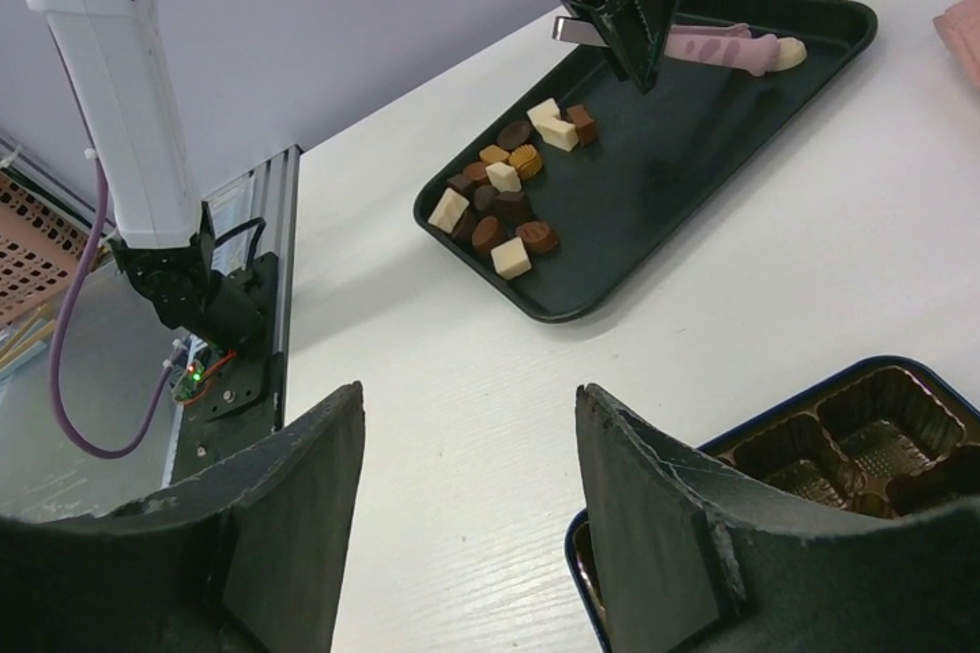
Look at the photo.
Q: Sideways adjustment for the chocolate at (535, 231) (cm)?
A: right 5
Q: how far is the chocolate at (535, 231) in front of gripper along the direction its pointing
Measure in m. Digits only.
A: 0.27
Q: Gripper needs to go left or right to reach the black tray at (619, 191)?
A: right
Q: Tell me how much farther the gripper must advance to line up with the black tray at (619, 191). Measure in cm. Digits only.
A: 30
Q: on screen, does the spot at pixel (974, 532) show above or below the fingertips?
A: below
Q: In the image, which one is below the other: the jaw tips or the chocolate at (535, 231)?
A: the jaw tips
